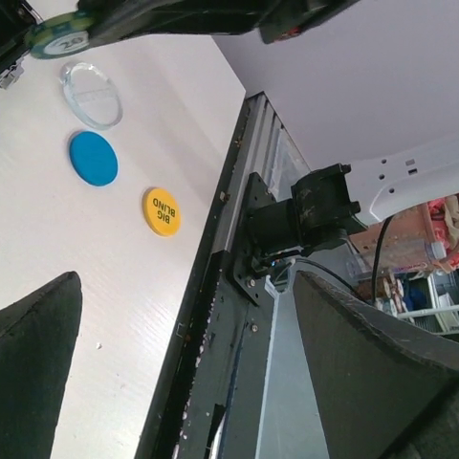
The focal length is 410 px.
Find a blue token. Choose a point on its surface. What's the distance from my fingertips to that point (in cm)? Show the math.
Where the fingertips would meet: pixel (188, 280), depth ≈ 14.9 cm
Blue token: pixel (93, 157), depth ≈ 36.4 cm
Forward = object depth - fingertip depth = 36.4 - 14.9 = 21.5 cm
Right of the fingertips ≈ -8.6 cm
Down from the fingertips ≈ -8.3 cm
Straight-line distance = sqrt(forward^2 + right^2 + down^2) = sqrt(21.5^2 + (-8.6)^2 + (-8.3)^2) = 24.6 cm
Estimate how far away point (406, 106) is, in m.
0.706
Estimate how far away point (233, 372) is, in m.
0.444
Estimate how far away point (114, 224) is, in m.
0.367
